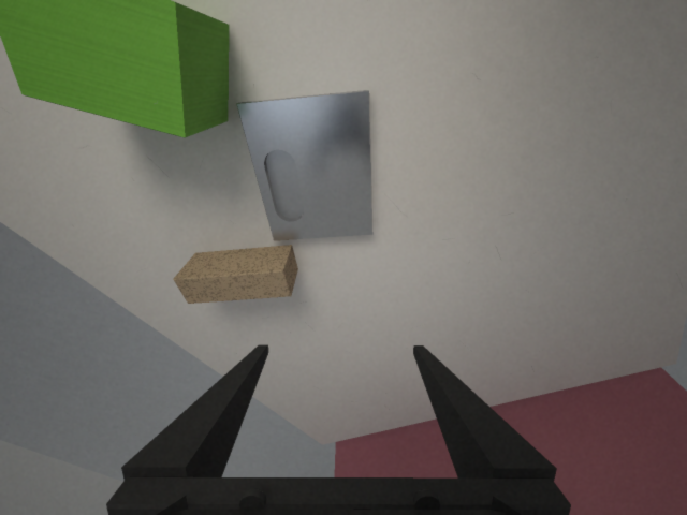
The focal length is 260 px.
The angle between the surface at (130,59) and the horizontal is 0 deg.
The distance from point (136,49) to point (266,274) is 5.9 inches.
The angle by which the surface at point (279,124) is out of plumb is 90 deg.
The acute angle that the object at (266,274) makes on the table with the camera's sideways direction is 6 deg.
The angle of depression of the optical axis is 55 deg.
